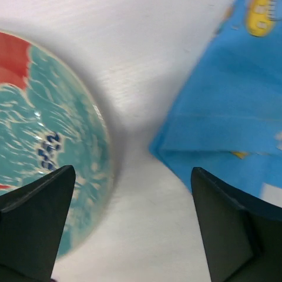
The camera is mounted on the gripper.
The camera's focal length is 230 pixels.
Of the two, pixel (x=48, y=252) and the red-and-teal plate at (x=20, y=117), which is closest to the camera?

pixel (x=48, y=252)

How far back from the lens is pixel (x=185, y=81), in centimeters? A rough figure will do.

20 cm

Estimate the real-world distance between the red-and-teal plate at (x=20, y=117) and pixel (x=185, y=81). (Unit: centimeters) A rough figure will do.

15 cm

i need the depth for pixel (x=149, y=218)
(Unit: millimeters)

226 mm

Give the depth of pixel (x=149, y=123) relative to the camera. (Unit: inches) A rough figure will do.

8 in

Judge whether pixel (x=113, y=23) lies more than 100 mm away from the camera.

yes

